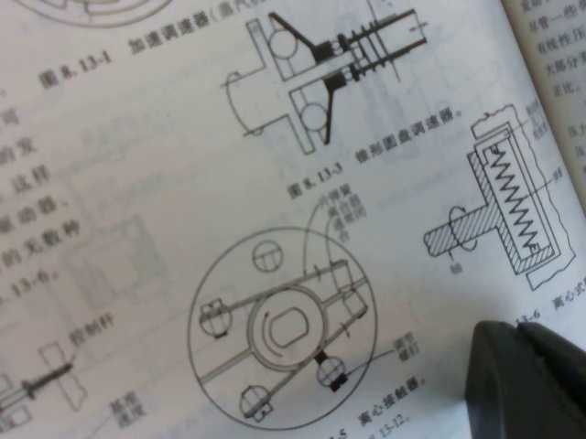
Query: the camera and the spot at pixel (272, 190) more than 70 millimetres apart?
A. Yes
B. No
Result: A
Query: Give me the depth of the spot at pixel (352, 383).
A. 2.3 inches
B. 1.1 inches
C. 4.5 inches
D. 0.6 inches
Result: C
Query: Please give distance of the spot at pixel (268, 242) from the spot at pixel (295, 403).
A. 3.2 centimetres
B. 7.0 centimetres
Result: A
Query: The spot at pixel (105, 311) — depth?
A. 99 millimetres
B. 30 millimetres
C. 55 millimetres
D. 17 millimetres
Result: A
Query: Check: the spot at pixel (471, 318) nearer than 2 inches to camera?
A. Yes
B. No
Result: B
